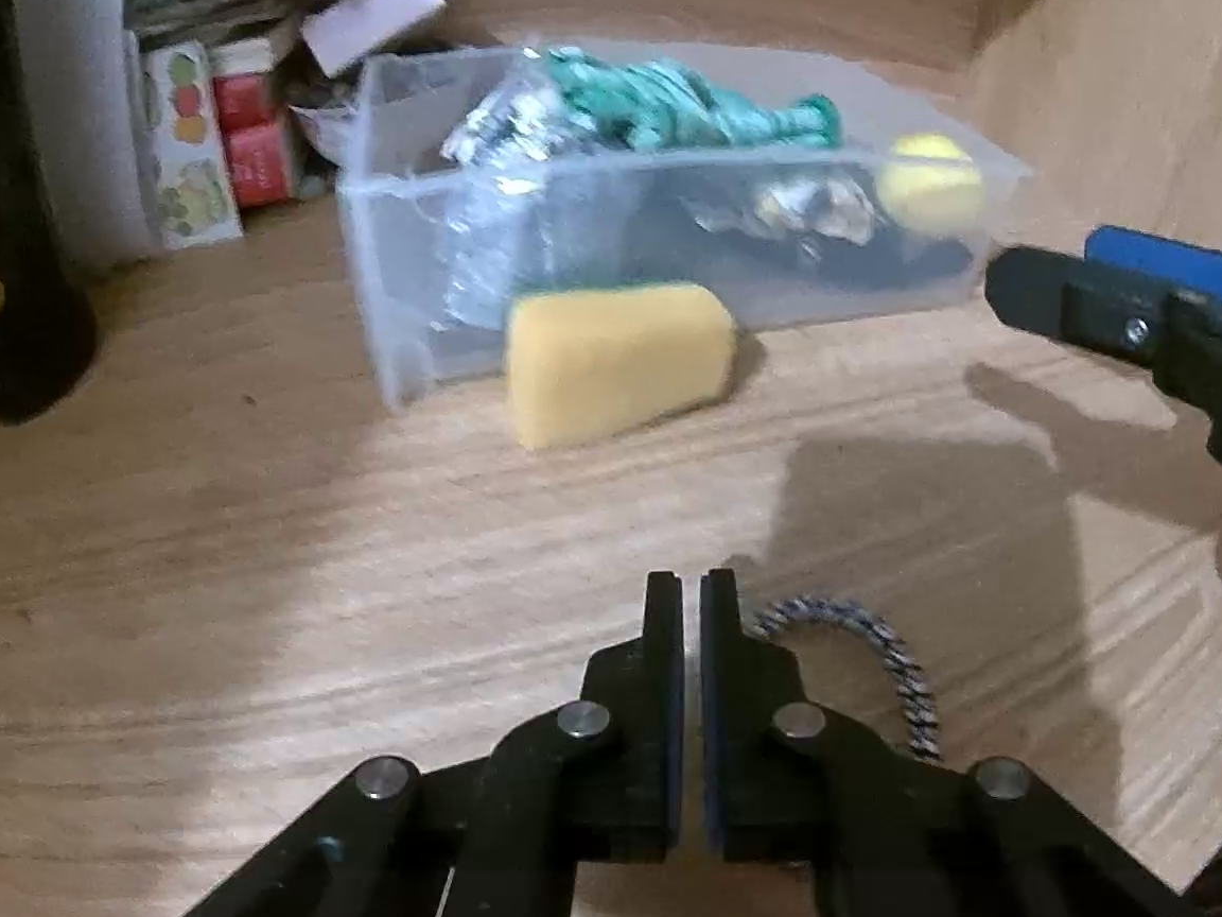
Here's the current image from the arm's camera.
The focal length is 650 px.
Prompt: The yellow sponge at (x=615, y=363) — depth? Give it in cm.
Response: 17.8 centimetres

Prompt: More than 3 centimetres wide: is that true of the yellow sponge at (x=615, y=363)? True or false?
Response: true

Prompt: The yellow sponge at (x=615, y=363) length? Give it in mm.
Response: 69 millimetres

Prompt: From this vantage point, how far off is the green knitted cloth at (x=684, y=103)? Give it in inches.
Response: 7.0 inches

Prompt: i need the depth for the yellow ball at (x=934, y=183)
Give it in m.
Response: 0.217 metres

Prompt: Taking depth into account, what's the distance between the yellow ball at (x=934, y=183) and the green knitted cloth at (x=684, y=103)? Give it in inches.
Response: 3.9 inches

